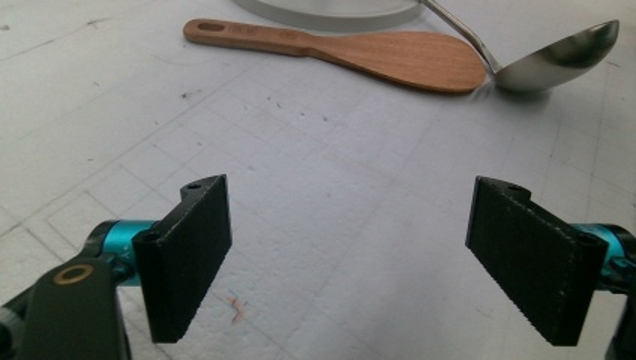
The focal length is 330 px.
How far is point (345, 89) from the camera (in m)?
0.223
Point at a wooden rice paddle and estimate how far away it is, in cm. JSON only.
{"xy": [425, 60], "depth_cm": 24.0}
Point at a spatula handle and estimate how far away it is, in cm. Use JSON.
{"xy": [209, 32], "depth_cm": 23.7}
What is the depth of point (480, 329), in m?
0.132
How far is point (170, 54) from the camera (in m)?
0.230
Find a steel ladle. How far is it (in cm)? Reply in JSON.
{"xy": [564, 60], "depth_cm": 19.3}
